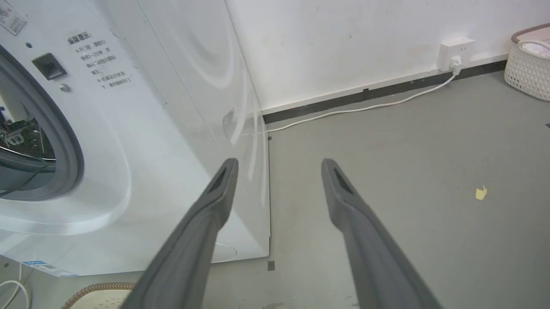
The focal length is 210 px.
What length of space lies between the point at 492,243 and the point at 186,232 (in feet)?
1.915

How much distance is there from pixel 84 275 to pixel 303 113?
859 millimetres

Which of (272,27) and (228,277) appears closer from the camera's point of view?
(228,277)

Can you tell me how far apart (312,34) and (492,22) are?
1.943ft

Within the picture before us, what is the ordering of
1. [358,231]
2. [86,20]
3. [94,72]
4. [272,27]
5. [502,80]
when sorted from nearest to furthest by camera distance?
[358,231] → [86,20] → [94,72] → [272,27] → [502,80]

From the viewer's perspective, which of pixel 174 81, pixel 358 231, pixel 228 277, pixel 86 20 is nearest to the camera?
pixel 358 231

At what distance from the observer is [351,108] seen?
0.780 metres

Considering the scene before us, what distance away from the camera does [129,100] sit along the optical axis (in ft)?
0.639

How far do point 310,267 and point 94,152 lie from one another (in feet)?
1.447

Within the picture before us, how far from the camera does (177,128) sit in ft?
0.719

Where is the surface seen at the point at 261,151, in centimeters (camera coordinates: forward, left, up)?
(62.4, 3.7, 0.1)

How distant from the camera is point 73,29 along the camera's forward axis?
0.504ft

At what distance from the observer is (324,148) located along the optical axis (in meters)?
0.689

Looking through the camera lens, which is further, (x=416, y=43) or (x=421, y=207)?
(x=416, y=43)

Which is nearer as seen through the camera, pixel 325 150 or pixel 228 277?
pixel 228 277

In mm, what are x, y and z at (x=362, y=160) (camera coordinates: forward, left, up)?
(616, -260, -25)

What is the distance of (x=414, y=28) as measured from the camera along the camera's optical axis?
0.638 metres

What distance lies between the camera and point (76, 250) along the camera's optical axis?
1.369 feet

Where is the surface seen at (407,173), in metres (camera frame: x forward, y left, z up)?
(0.549, -0.355, -0.058)

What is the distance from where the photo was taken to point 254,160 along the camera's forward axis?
0.512 meters

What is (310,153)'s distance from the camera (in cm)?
68.9

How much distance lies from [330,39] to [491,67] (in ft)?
2.029

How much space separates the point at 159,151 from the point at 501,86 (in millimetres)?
1026
